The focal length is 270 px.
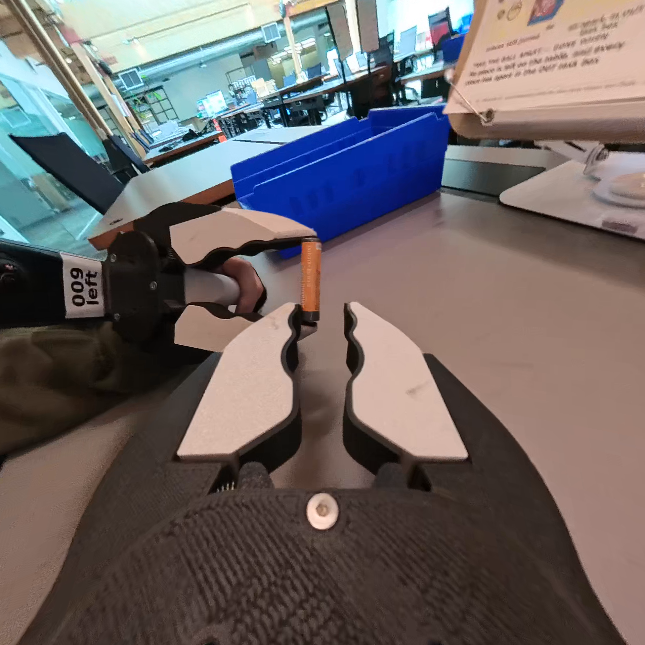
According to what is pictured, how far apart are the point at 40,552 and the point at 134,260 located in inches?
7.77

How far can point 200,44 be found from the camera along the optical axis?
490.6 cm

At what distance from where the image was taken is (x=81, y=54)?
4518 millimetres

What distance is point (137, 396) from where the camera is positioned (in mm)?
258

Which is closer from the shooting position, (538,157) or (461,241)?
(461,241)

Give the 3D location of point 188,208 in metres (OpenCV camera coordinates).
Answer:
(-0.080, -0.068, 0.162)

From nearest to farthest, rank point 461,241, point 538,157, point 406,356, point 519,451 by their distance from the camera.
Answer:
point 519,451 < point 406,356 < point 461,241 < point 538,157

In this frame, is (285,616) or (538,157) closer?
(285,616)

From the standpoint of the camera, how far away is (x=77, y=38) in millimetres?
4370

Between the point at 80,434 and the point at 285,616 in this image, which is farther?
the point at 80,434

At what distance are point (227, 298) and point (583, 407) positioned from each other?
240 mm

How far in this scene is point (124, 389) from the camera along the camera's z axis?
25.2 centimetres

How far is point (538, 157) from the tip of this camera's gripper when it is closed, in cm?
48.0

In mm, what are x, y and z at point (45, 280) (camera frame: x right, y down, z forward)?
(-151, -23, 147)

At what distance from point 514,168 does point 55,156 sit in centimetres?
142.1

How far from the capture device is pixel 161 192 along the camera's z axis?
82.8 centimetres

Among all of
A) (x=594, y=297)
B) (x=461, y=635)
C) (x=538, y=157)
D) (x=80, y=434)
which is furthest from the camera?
(x=538, y=157)

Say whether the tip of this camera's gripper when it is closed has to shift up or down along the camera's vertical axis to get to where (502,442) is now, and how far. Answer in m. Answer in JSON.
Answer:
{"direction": "down", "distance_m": 0.037}

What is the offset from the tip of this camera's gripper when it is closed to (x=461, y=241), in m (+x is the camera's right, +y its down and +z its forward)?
(0.156, -0.083, 0.159)

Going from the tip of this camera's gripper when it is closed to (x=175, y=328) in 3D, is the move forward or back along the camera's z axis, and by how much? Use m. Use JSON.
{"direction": "forward", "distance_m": 0.026}

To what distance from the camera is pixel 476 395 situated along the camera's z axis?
6.88 inches

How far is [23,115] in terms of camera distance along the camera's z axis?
4.387 metres

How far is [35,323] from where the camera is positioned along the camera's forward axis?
144 millimetres

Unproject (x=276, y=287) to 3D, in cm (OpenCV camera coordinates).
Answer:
(-5.7, -4.4, 33.6)

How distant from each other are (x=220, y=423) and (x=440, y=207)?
15.84 inches

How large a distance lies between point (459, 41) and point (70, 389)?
2527mm

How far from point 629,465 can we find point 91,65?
24.396 feet
